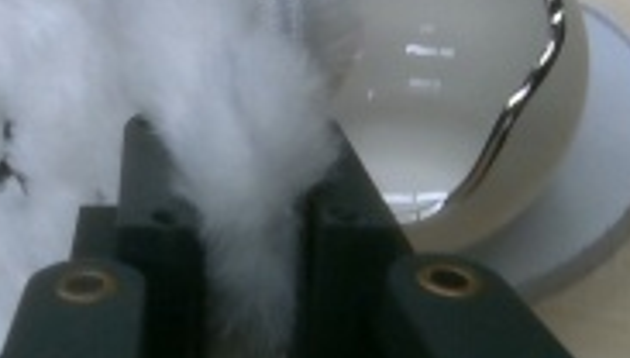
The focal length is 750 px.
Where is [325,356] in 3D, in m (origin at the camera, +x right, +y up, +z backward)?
(0.001, -0.019, -0.084)

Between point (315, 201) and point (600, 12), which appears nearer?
point (315, 201)

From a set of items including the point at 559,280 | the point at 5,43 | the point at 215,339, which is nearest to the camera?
the point at 215,339

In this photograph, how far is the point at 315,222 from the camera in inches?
3.22

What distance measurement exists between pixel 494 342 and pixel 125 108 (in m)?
0.053

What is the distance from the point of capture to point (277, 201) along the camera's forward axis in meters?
0.084

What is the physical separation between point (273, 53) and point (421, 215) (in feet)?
0.490

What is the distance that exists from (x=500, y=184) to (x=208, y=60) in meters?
0.161

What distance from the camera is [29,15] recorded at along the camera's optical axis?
4.23 inches

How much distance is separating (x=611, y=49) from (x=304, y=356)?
262mm

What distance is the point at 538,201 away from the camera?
0.283m

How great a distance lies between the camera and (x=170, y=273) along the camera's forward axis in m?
0.078

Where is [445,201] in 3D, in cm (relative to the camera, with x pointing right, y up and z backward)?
(3.6, -0.6, -22.6)

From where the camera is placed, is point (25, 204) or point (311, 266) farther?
point (25, 204)

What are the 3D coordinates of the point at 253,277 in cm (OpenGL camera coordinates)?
(-0.7, -1.1, -8.5)

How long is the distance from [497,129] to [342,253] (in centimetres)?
14.5

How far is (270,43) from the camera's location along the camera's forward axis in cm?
8.5

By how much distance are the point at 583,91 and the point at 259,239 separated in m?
0.180

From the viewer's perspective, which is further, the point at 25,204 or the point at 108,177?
the point at 25,204

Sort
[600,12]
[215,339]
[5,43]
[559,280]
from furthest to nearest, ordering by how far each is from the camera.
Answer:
[600,12], [559,280], [5,43], [215,339]

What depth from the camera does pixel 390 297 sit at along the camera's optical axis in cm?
7.4

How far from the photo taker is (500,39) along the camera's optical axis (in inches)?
8.19

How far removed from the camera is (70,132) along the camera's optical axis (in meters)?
0.106
